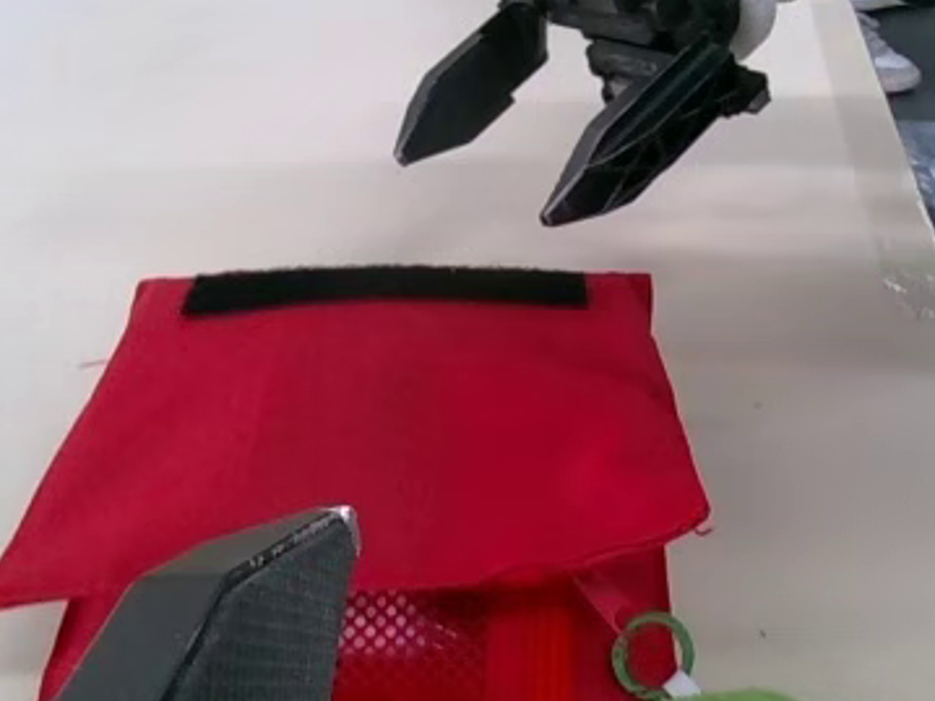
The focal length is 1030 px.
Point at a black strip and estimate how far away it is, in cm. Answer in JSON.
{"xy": [243, 290], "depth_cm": 34.1}
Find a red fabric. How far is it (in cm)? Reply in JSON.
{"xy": [503, 441], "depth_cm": 29.5}
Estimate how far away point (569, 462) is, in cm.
29.2
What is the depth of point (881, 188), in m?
0.447
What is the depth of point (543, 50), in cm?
36.0
